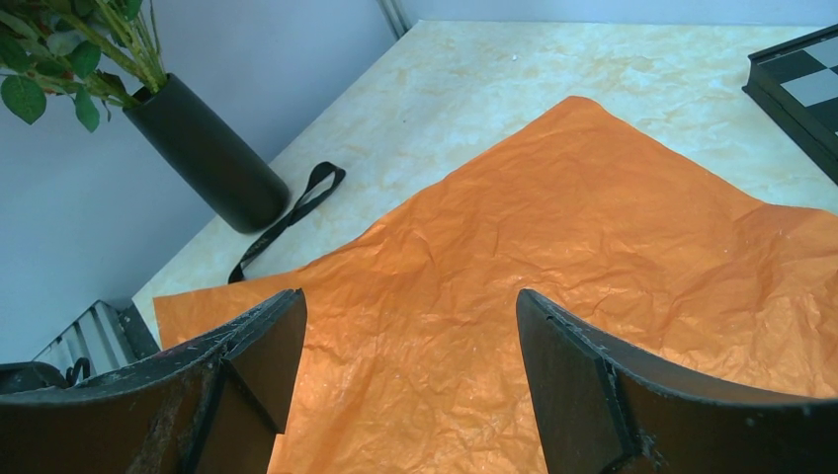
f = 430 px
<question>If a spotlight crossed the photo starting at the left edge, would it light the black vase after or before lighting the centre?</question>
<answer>Before.</answer>
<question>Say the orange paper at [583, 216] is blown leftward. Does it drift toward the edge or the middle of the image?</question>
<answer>The middle.</answer>
